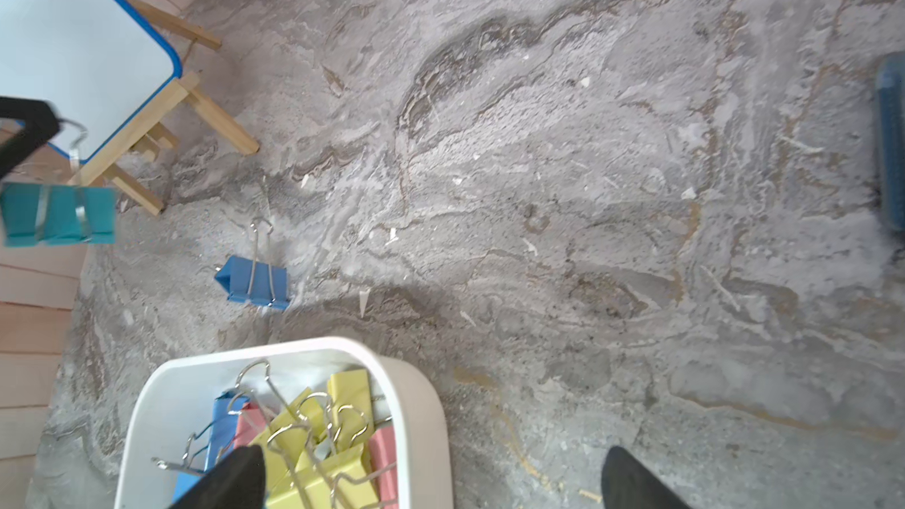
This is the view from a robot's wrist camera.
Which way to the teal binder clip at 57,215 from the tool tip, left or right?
left
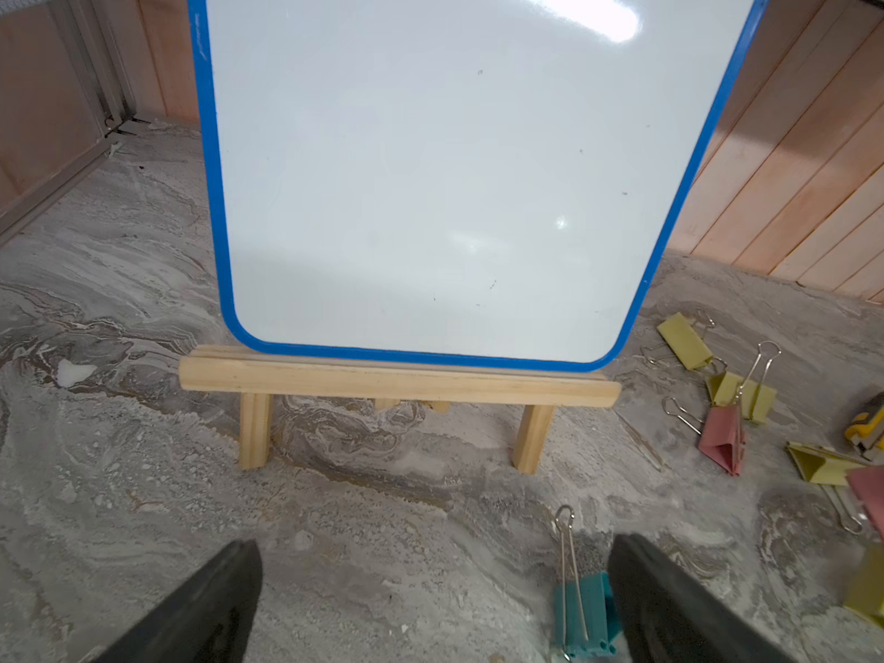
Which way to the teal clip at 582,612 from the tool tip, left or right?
right
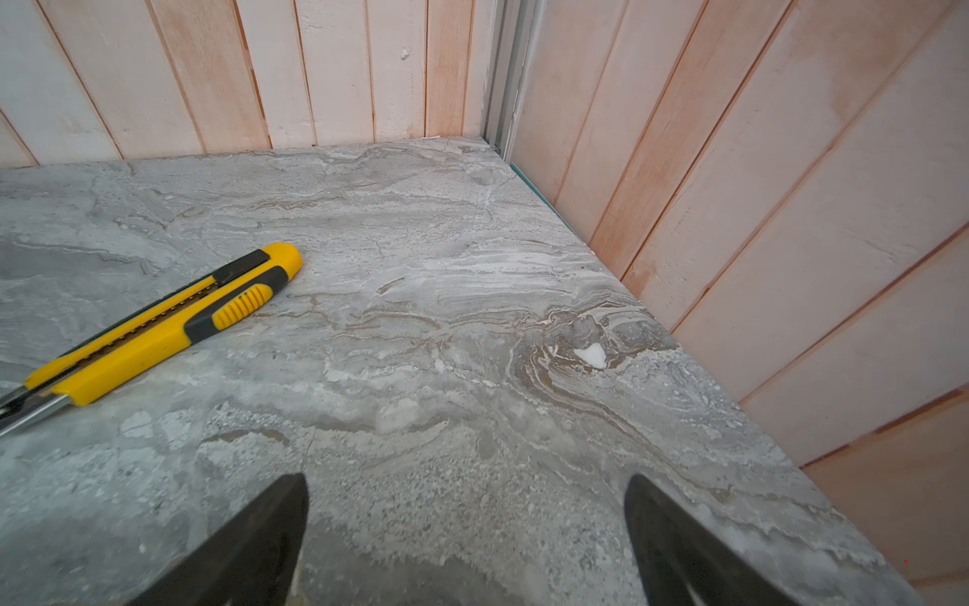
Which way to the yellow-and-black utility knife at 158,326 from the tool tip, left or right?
left
